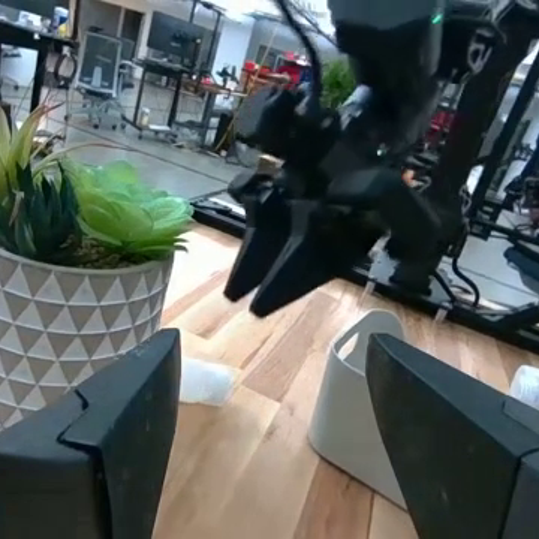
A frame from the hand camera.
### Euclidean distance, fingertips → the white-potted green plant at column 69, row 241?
0.191 metres

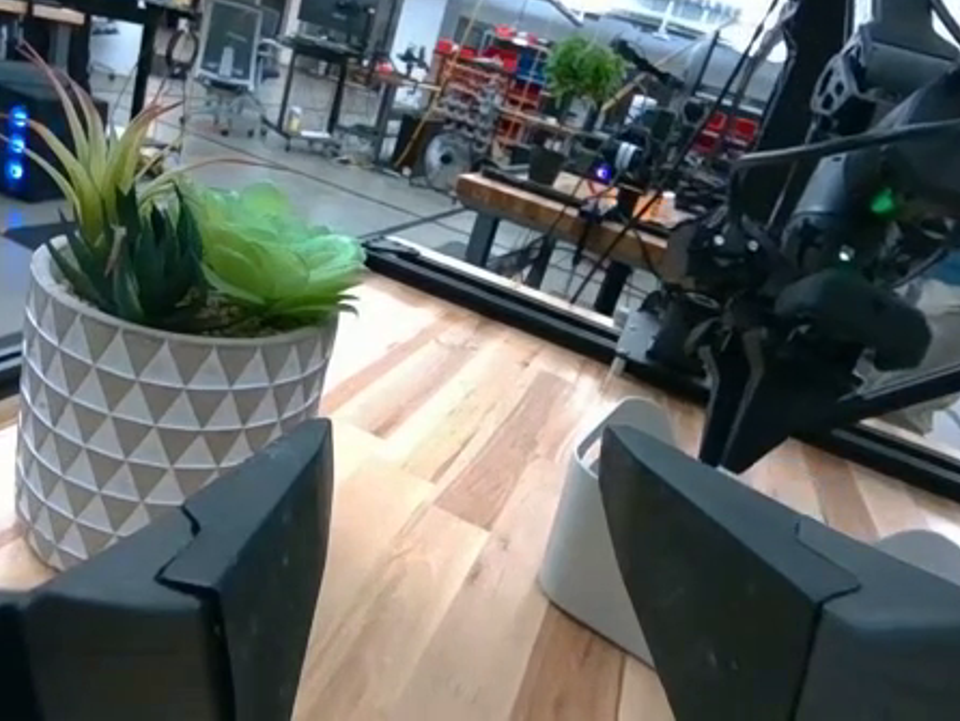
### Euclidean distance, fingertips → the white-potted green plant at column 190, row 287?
0.188 metres

